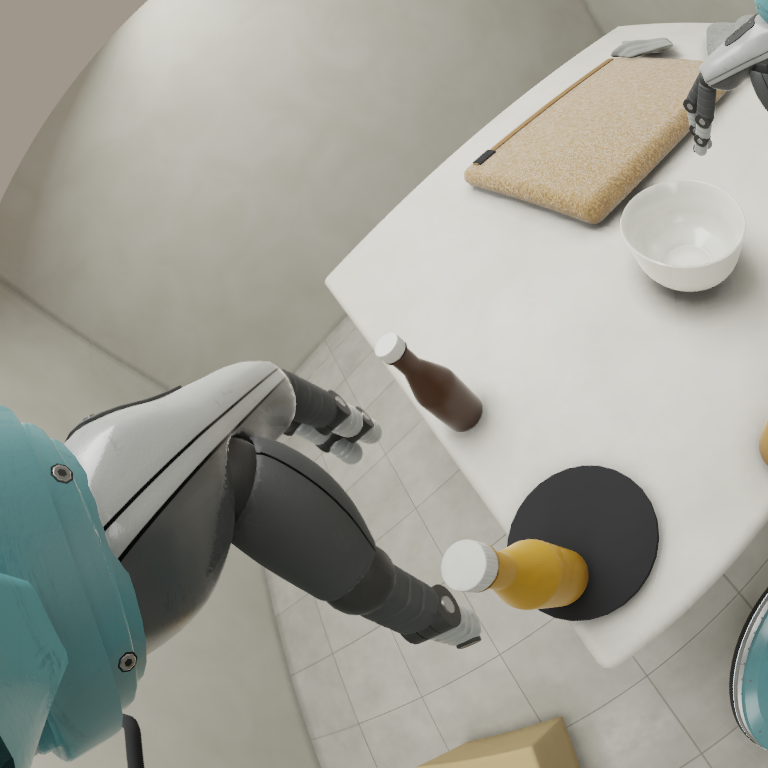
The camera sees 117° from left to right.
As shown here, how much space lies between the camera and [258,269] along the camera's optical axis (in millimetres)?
2107

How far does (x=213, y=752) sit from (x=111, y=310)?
2.308 meters

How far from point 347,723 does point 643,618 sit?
1.362 metres

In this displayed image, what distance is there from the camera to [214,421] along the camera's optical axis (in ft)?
0.259

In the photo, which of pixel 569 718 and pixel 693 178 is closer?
pixel 693 178

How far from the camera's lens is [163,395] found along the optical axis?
0.284ft

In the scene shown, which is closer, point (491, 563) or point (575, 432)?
point (491, 563)

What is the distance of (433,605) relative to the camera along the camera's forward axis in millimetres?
103

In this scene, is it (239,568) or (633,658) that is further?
(239,568)

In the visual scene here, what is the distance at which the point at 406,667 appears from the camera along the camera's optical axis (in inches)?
40.99

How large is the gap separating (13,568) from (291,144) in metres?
2.266

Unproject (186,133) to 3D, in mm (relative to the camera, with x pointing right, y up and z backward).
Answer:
(-1063, 1349, -1516)

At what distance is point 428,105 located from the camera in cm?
187.4

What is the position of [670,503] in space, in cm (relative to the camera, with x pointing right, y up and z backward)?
(30.1, -12.6, -30.2)

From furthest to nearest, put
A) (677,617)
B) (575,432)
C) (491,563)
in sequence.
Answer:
(575,432), (677,617), (491,563)

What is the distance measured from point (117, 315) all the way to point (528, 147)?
230.0 centimetres

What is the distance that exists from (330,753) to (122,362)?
8.011ft

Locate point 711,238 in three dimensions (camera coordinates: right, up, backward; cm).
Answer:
(46.4, 20.6, -36.1)

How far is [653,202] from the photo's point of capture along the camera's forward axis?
0.402 m

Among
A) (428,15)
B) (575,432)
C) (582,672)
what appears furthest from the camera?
(428,15)

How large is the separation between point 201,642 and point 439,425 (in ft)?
4.548

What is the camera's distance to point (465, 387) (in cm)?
50.0

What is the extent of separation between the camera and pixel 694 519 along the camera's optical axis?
27.5cm
